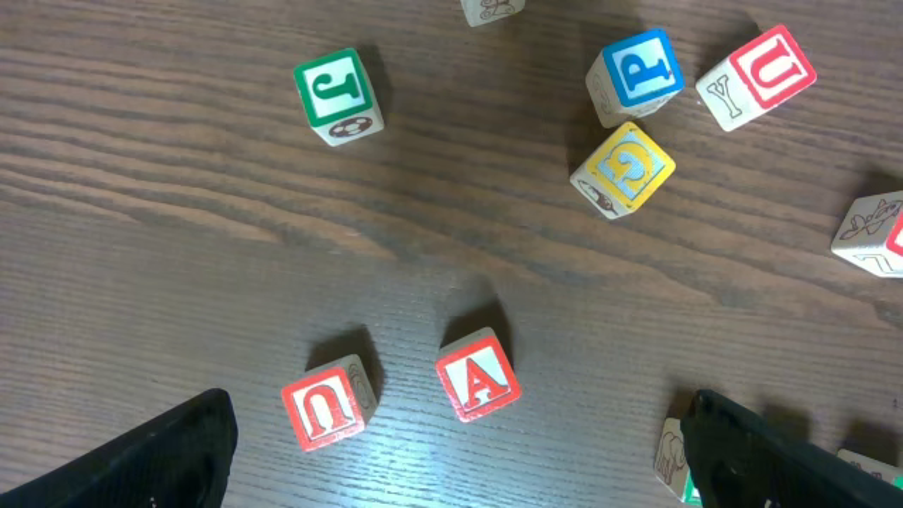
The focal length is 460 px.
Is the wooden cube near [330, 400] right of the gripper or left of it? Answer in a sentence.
Measured against the claw, the wooden cube near [330, 400] lies left.

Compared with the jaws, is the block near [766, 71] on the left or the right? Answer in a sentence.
The block near [766, 71] is positioned to the gripper's right.

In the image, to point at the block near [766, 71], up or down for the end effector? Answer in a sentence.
To point straight at the block near [766, 71], the robot's hand shifts in its camera picture up.

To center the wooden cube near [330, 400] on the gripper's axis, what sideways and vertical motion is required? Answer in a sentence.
To line the gripper up with the wooden cube near [330, 400] in its own frame, it should move 53 millimeters left and 72 millimeters down.

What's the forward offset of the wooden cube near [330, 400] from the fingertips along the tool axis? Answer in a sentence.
Ignoring sideways offset, the wooden cube near [330, 400] is ahead of the fingertips along the gripper's axis by 80 millimeters.

